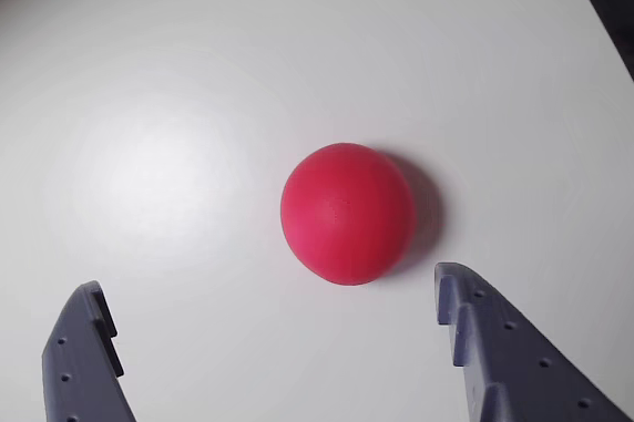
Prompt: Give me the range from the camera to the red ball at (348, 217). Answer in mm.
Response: about 247 mm

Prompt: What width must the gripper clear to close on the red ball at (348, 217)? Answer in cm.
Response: about 6 cm

